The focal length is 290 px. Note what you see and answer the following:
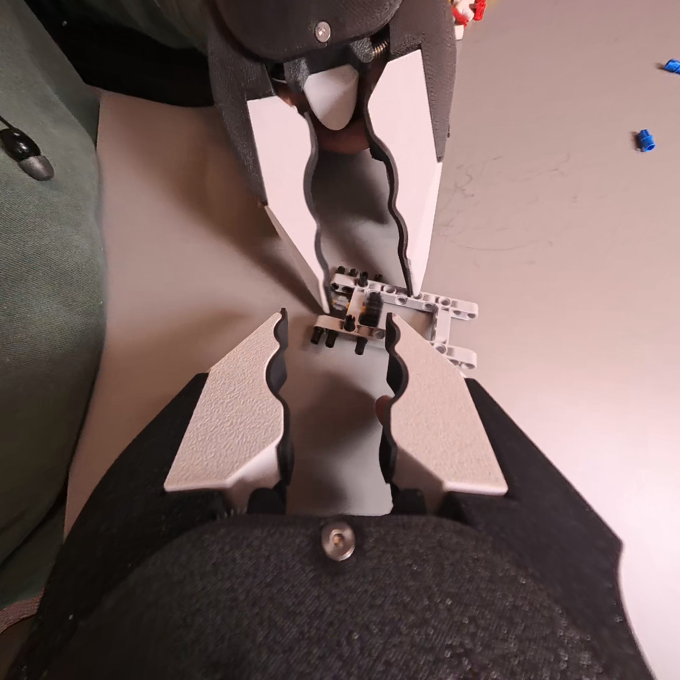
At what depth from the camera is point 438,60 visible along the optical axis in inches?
4.46

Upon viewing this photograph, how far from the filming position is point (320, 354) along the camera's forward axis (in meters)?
0.170

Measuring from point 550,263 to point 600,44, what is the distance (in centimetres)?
19.5

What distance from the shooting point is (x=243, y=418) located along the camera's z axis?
0.077 meters

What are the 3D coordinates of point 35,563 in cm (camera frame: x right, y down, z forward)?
(-16.9, 12.4, 15.9)

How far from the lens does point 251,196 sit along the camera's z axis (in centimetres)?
20.4

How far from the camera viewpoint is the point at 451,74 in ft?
0.377

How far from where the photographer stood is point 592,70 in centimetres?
21.0

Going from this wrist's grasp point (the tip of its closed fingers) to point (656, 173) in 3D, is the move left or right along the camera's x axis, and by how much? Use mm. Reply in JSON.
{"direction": "right", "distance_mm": 205}

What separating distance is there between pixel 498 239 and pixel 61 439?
0.279m

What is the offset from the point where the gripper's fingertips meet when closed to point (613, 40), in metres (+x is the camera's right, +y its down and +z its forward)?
(0.207, -0.213, 0.063)

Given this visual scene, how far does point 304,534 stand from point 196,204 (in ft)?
0.743

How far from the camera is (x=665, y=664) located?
122 millimetres

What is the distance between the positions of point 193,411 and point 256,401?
0.056ft

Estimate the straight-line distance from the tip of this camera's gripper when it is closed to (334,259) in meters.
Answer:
0.051

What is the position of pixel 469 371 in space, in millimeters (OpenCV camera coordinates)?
(73, 18, 161)

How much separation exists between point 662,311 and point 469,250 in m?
0.110

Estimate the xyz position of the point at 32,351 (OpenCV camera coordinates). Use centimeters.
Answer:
(-15.2, 0.6, 14.1)

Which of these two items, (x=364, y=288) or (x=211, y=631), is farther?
(x=364, y=288)

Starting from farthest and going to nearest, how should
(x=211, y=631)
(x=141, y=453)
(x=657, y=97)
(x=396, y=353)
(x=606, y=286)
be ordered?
(x=657, y=97) > (x=606, y=286) > (x=396, y=353) > (x=141, y=453) > (x=211, y=631)

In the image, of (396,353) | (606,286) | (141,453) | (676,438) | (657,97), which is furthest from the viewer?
(657,97)

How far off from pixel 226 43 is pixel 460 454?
169 mm

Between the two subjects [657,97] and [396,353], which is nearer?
[396,353]

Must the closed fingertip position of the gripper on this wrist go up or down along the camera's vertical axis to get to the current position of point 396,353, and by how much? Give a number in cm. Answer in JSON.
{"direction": "down", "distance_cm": 1.9}

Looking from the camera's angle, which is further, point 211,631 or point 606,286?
point 606,286

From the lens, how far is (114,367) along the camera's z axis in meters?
0.178

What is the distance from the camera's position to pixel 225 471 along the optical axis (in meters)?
0.064
